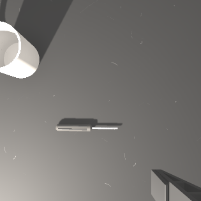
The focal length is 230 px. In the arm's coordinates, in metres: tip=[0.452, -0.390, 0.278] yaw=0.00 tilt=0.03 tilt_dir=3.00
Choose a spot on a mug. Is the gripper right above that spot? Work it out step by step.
Mug: at (4, 50)
Going straight down, the gripper lands at: (89, 129)
Offset right in the picture ~ -0.164 m
Offset up in the picture ~ 0.155 m
Picture right, in the arm's axes = (cos(yaw), sin(yaw)) = (cos(0.00), sin(0.00)) = (1.000, 0.000)
Picture up, in the arm's axes = (-sin(yaw), cos(yaw)) = (0.000, 1.000)
Move = offset right * picture right + offset up * picture up = -0.164 * (1.000, 0.000) + 0.155 * (0.000, 1.000) = (-0.164, 0.155) m
New position = tip + move = (0.452, -0.390) + (-0.164, 0.155) = (0.288, -0.235) m
Length of the move = sqrt((-0.164)**2 + 0.155**2) = 0.226 m
Lined up (within 0.02 m)? 0.226 >= 0.02, so no
